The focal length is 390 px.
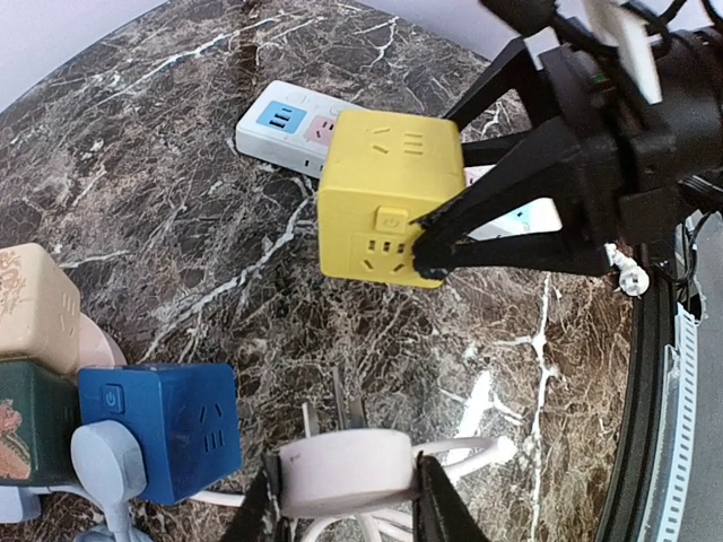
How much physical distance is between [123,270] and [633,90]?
0.980ft

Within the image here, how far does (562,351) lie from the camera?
28.7 centimetres

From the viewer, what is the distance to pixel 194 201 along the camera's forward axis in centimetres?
28.2

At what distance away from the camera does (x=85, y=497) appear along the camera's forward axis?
0.516ft

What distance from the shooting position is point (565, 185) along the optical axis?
10.2cm

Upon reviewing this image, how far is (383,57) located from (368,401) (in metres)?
0.403

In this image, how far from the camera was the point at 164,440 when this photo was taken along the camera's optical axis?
13.3 centimetres

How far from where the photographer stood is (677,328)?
332 millimetres

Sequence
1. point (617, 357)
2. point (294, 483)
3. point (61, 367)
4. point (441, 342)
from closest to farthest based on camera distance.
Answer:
point (294, 483), point (61, 367), point (441, 342), point (617, 357)

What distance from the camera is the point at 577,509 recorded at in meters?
0.225

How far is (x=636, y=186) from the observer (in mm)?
92

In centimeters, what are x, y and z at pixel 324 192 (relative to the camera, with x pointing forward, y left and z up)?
(14.4, 1.0, 3.0)

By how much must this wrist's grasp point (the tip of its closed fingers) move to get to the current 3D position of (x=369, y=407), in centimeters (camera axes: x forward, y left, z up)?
(14.6, -0.9, -3.2)

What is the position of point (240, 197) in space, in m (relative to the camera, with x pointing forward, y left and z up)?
(0.292, 0.087, 0.059)

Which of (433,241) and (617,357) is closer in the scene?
(433,241)

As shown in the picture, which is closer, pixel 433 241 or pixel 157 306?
pixel 433 241

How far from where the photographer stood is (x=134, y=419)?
0.449 ft

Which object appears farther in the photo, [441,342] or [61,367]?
[441,342]

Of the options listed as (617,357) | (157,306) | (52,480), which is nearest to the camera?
(52,480)

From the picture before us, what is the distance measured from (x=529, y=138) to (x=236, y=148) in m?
0.263

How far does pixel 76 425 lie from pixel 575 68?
10.69 inches

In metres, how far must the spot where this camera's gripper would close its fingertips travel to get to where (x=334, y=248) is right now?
0.098

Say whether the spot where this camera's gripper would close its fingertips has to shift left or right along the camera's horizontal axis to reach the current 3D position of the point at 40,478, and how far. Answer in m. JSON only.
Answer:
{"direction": "left", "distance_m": 0.133}

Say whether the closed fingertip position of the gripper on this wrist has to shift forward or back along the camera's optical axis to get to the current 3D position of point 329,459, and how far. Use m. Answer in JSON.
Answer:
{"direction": "back", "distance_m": 0.017}

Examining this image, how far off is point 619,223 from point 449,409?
180mm

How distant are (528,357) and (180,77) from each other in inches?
16.75

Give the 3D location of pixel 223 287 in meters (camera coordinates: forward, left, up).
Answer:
(0.255, 0.088, -0.010)
